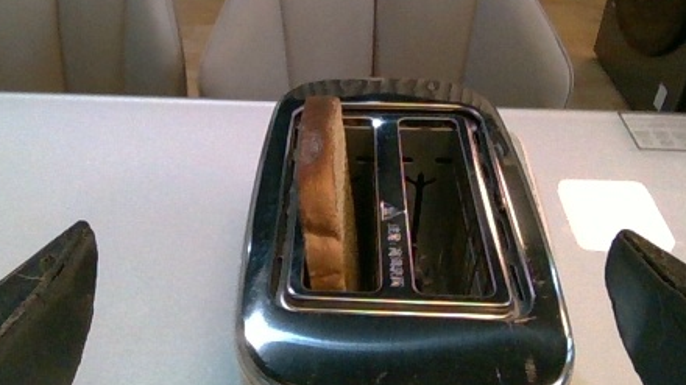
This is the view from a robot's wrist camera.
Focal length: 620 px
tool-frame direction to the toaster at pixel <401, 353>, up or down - down
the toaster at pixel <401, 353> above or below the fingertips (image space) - below
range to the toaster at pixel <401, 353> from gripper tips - 18.1 centimetres
